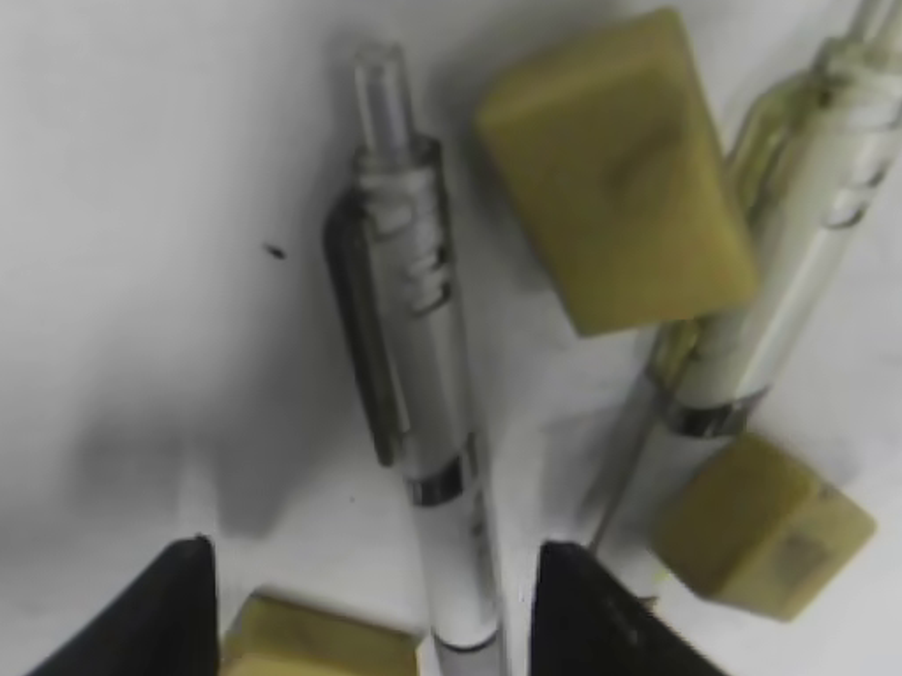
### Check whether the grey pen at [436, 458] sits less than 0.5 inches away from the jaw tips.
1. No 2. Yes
1

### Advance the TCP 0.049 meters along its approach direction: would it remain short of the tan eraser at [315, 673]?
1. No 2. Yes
1

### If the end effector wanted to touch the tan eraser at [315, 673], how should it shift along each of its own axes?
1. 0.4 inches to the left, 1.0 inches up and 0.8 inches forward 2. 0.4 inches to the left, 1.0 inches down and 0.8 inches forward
2

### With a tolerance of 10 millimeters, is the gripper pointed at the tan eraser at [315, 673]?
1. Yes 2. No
2

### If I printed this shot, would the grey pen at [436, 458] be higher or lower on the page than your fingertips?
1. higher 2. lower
1

